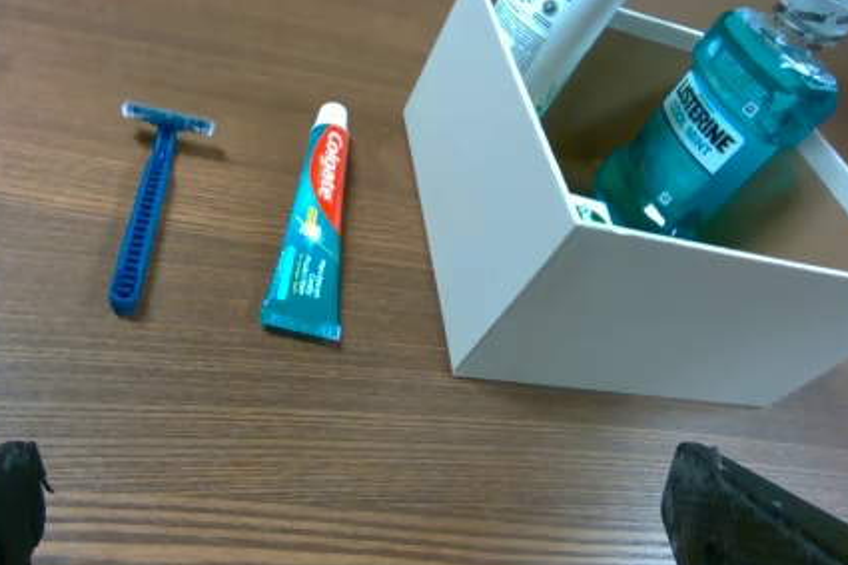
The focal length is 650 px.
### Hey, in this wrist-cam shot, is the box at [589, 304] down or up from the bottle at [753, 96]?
down

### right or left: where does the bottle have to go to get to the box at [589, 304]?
left

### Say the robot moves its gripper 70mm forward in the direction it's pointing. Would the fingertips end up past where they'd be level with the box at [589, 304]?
No.

